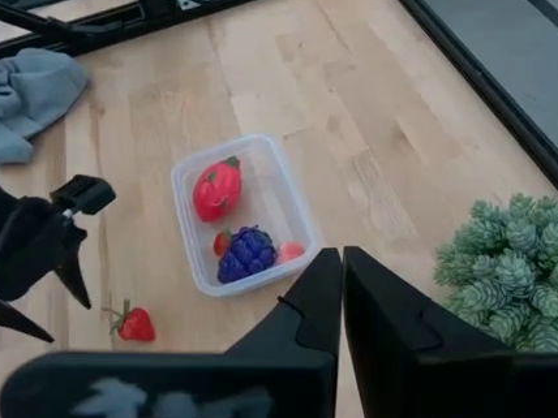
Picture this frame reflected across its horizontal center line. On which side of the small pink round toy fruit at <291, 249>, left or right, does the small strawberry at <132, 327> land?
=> Left.
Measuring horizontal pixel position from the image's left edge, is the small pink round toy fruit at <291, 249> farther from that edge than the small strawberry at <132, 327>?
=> Yes.
